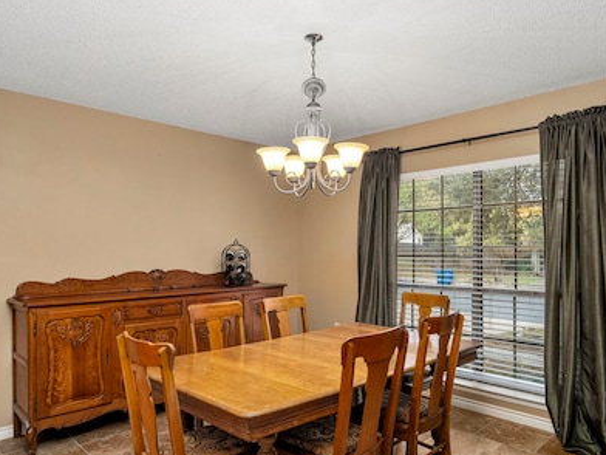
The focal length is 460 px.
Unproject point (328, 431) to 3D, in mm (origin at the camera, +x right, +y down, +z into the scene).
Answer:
(122, 977, 2137)

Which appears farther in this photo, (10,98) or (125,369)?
(10,98)

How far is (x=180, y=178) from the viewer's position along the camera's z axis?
173 inches

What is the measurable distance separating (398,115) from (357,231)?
1175 millimetres

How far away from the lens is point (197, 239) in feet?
14.7

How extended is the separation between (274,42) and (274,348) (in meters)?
1.78

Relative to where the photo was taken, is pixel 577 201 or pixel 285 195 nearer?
pixel 577 201

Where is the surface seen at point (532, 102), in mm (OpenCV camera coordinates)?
(1752, -941, 3502)

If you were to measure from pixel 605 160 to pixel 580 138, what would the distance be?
8.9 inches

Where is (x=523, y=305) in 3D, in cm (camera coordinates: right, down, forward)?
(179, 64, 364)

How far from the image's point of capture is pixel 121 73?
10.3 ft

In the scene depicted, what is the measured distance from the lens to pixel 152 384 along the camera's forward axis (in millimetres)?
2222

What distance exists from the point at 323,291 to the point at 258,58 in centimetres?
278

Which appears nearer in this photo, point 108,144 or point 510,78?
point 510,78

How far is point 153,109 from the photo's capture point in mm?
3876

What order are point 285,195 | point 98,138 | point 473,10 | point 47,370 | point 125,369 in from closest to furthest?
point 125,369 < point 473,10 < point 47,370 < point 98,138 < point 285,195

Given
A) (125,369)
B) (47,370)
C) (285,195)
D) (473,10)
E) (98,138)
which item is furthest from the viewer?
(285,195)

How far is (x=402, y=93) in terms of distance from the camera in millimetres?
3498

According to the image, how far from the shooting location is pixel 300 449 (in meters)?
2.05

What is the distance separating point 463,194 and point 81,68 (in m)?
3.09

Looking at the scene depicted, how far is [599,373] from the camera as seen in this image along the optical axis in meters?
2.94

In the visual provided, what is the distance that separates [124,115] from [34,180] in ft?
3.03

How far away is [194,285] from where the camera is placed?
4314mm
